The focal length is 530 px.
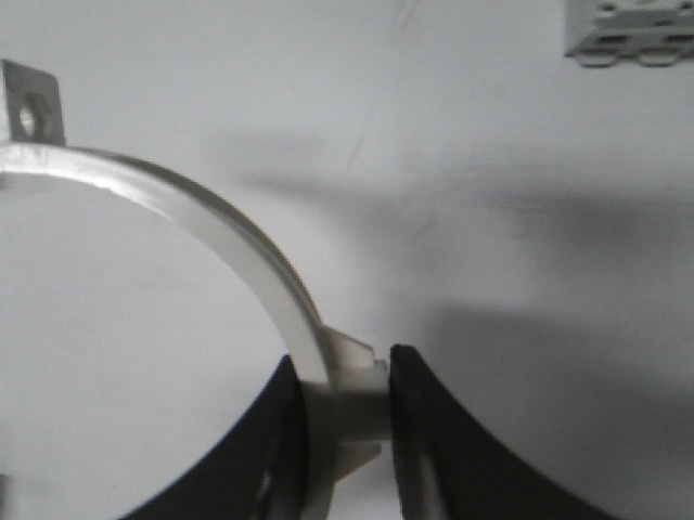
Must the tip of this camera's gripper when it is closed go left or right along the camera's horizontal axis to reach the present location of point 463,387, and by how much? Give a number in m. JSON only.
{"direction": "right", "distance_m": 0.037}

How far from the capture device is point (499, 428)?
0.178 metres

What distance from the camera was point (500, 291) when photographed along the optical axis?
17.7 centimetres

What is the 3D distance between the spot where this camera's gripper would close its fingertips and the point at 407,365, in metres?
0.019

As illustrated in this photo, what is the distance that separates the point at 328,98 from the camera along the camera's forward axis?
185 mm

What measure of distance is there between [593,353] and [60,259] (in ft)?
0.627

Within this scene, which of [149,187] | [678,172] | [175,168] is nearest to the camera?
[149,187]

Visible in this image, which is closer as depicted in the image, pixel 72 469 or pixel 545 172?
pixel 545 172

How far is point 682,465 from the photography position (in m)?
0.169

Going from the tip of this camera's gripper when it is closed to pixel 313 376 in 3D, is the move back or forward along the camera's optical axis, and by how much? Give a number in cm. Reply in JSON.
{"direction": "back", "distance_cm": 1.8}

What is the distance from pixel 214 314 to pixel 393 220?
73 millimetres

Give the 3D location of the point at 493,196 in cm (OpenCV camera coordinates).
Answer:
(5.0, -1.7, 17.7)

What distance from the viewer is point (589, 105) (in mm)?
172

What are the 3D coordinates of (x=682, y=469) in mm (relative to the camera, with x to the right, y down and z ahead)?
(107, 70, 169)

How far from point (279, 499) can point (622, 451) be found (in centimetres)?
14.9

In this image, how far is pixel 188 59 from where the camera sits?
0.193 m

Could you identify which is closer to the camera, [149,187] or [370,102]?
[149,187]

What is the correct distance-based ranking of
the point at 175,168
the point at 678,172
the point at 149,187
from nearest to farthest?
the point at 149,187 < the point at 678,172 < the point at 175,168

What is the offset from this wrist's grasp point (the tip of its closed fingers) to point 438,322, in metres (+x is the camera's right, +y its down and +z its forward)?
(0.029, -0.007, 0.064)

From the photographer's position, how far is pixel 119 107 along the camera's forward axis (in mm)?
197

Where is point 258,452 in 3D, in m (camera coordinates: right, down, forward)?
(-0.012, 0.028, 0.075)

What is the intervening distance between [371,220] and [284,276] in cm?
8.5

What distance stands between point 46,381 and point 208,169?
102 millimetres

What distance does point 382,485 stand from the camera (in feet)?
0.219

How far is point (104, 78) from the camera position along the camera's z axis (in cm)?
19.8

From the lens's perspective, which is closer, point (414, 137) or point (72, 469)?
point (414, 137)

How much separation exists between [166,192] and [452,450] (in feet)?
0.221
